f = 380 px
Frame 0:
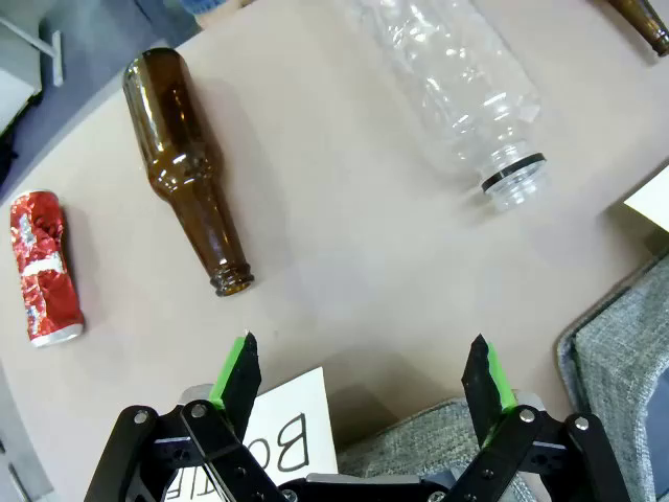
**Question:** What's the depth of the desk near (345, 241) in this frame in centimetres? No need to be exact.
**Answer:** The desk near (345, 241) sits about 25 cm away.

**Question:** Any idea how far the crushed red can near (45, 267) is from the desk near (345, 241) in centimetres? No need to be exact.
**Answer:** 24 cm

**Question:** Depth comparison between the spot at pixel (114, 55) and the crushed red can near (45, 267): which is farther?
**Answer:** My answer is the spot at pixel (114, 55).

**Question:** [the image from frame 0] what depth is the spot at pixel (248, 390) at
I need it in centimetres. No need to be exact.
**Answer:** Maybe 13 cm.

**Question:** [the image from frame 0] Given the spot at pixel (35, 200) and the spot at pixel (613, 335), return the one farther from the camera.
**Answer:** My answer is the spot at pixel (35, 200).

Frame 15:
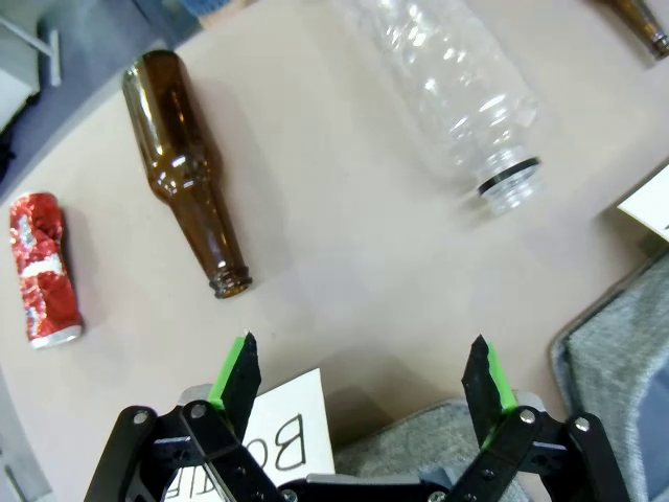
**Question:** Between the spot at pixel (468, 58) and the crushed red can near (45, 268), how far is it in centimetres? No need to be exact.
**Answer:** Roughly 34 cm.

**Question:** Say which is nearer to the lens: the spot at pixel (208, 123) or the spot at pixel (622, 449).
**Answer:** Looks like the spot at pixel (622, 449).

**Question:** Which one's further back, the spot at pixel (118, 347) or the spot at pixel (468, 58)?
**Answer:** The spot at pixel (118, 347), I'd say.

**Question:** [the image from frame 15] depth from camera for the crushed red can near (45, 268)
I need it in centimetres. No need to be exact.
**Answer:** Looks like 25 cm.

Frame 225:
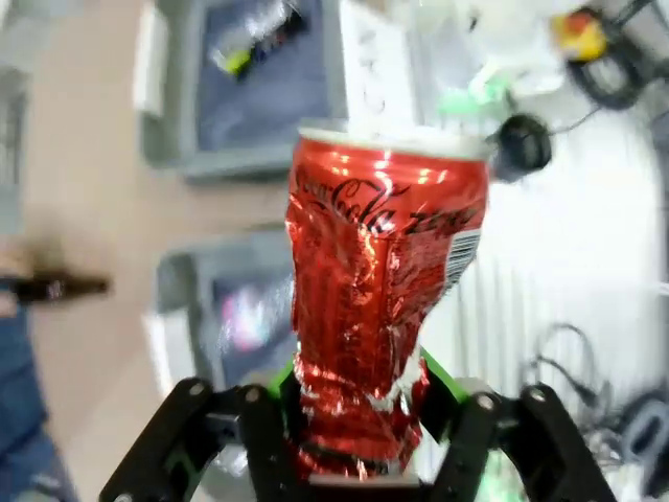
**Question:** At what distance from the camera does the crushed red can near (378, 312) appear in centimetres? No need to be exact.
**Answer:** Around 10 cm.

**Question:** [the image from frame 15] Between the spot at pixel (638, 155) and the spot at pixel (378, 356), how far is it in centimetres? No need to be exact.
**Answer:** 25 cm or so.

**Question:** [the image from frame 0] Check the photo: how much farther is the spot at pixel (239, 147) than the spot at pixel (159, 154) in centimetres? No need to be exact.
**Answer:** 4 cm, approximately.

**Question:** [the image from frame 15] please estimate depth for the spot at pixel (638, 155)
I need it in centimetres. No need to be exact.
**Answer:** Depth: 22 cm.

